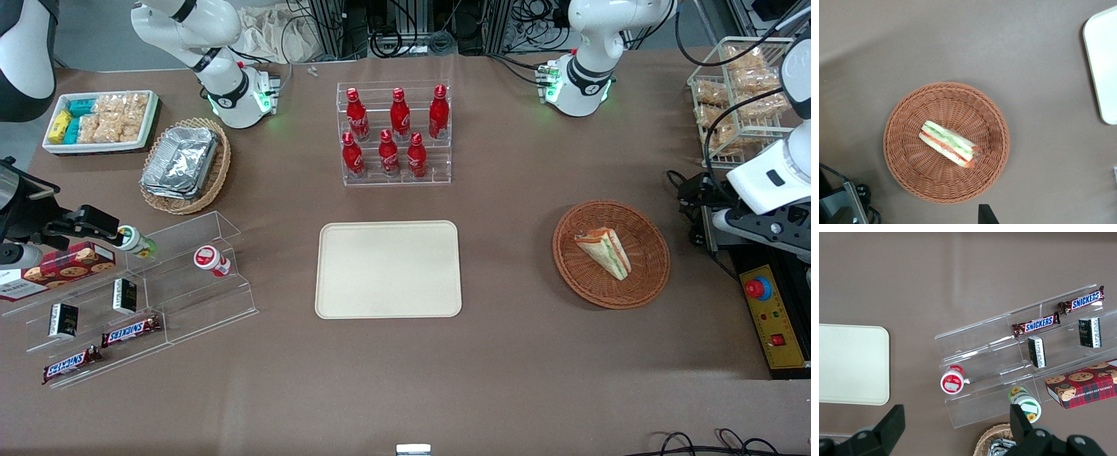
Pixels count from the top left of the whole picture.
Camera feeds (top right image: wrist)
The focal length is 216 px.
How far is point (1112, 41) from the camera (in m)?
0.500
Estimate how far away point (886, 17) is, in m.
0.490
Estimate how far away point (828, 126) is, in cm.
54.7
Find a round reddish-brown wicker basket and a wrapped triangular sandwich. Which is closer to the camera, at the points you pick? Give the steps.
Round reddish-brown wicker basket: at (905, 165), depth ≈ 54.0 cm
Wrapped triangular sandwich: at (949, 144), depth ≈ 46.3 cm
Comparison: 46.3 < 54.0
Closer to the camera: wrapped triangular sandwich
